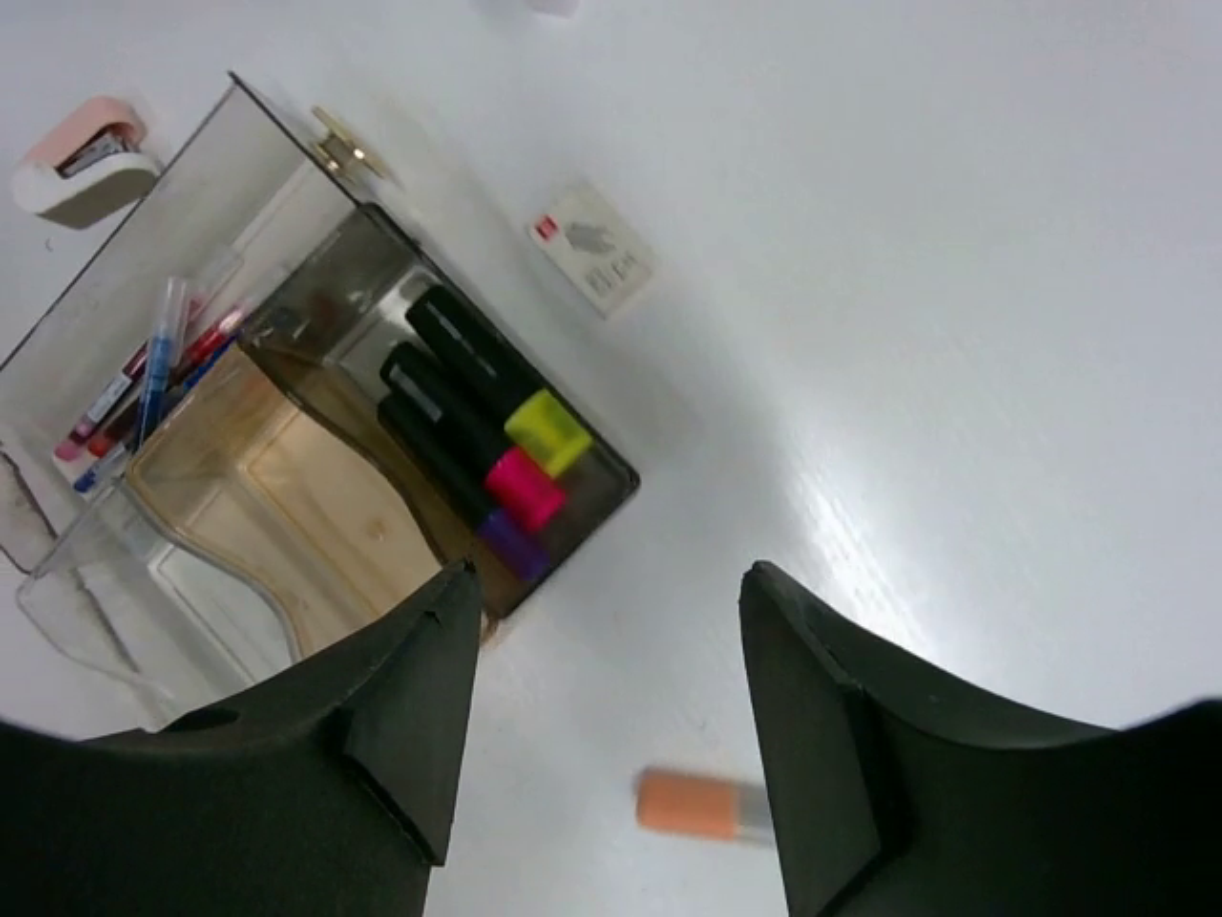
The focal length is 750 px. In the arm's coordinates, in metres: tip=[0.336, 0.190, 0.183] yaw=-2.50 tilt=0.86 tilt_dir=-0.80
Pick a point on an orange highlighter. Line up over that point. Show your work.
Orange highlighter: pixel (676, 803)
Spot straight below the gripper: (680, 513)
Error right in the image ≈ -0.001 m
Error up in the image ≈ -0.129 m
Image right, in the arm's axes = (cos(yaw), sin(yaw)) = (cos(-2.50), sin(-2.50)) = (-0.801, -0.598)
Image up, in the arm's axes = (-sin(yaw), cos(yaw)) = (0.598, -0.801)
Move = error right * image right + error up * image up = -0.001 * (-0.801, -0.598) + (-0.129) * (0.598, -0.801) = (-0.076, 0.104) m
Goal = tip + move = (0.336, 0.190) + (-0.076, 0.104) = (0.260, 0.294) m
Length of the move = sqrt((-0.076)^2 + 0.104^2) = 0.129 m
Lined up already (within 0.02 m)? 0.129 >= 0.02, so no
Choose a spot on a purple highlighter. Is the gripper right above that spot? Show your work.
Purple highlighter: pixel (493, 526)
Spot straight below the gripper: (680, 513)
Error right in the image ≈ -0.079 m
Error up in the image ≈ -0.004 m
Image right, in the arm's axes = (cos(yaw), sin(yaw)) = (cos(-2.50), sin(-2.50)) = (-0.801, -0.598)
Image up, in the arm's axes = (-sin(yaw), cos(yaw)) = (0.598, -0.801)
Move = error right * image right + error up * image up = -0.079 * (-0.801, -0.598) + (-0.004) * (0.598, -0.801) = (0.061, 0.050) m
Goal = tip + move = (0.336, 0.190) + (0.061, 0.050) = (0.397, 0.240) m
Length of the move = sqrt(0.061^2 + 0.050^2) = 0.079 m
Lined up (within 0.02 m)? 0.079 >= 0.02, so no
